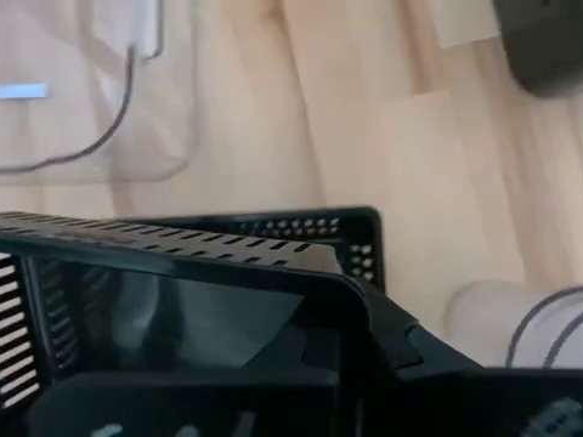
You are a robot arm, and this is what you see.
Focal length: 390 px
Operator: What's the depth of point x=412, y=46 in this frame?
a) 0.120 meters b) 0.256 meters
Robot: b)
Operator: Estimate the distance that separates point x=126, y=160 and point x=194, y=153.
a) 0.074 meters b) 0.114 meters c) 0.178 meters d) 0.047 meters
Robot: d)
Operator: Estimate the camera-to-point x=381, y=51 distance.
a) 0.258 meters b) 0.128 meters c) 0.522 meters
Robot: a)
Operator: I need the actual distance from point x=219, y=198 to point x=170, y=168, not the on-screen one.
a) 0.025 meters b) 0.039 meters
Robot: b)
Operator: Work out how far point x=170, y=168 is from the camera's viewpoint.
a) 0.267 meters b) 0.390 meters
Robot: a)
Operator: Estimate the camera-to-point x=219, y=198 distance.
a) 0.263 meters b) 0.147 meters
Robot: a)
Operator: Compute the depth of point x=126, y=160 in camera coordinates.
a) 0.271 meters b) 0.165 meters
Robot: a)
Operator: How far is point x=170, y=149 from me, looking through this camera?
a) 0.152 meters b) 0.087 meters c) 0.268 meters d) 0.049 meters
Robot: c)
